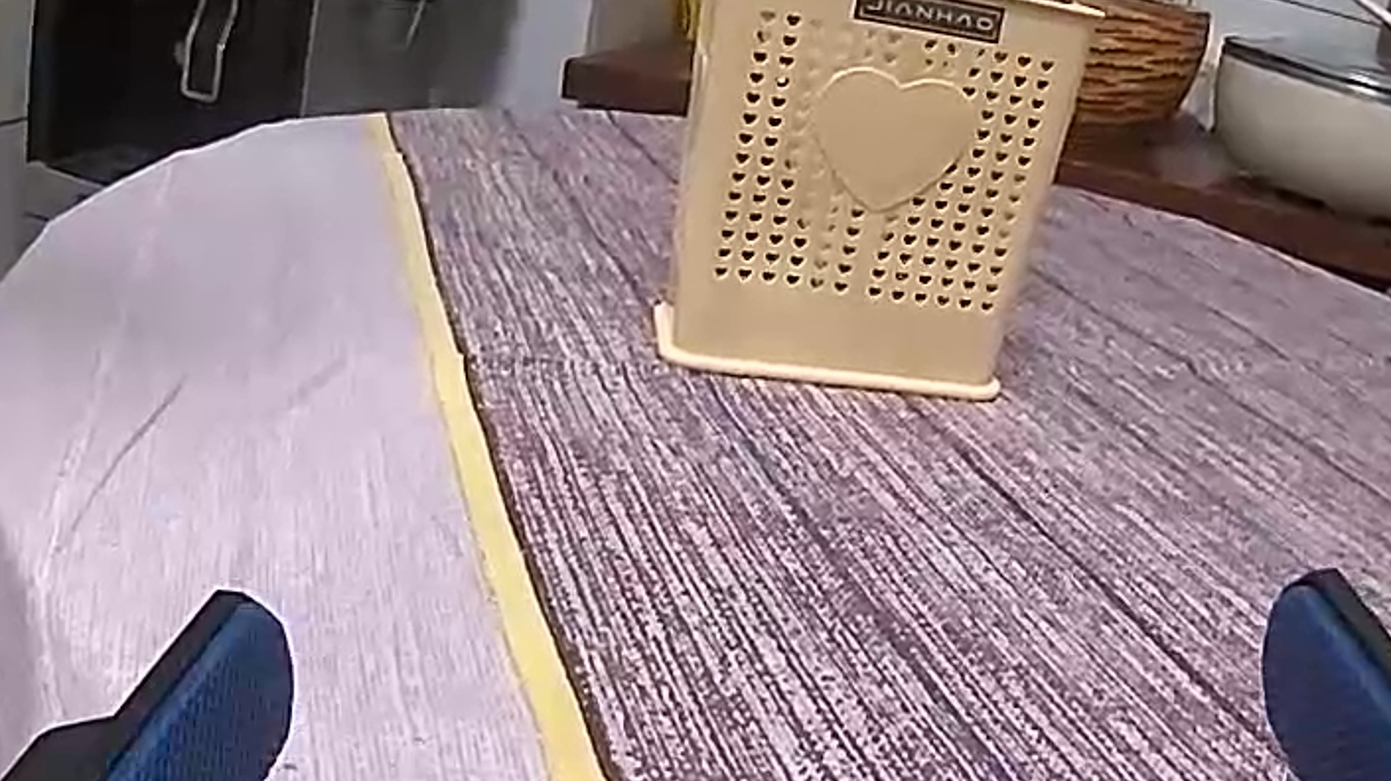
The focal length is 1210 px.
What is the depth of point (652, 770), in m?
0.230
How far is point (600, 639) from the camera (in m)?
0.269
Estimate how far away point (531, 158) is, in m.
0.693
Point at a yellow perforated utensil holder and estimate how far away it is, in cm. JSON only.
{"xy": [873, 137], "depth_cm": 41.8}
